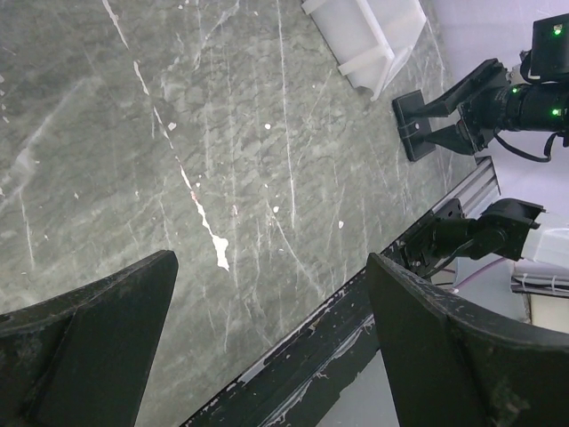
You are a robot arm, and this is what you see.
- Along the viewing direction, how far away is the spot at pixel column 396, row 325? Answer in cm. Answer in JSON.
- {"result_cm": 11.5}
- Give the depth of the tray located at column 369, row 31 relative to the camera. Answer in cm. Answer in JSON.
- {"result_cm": 41.2}
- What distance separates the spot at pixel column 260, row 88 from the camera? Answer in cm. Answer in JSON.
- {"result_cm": 39.4}
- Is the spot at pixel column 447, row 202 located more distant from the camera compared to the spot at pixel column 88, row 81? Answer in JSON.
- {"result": true}
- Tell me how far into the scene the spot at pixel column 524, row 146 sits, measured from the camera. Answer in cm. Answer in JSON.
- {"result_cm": 70.1}
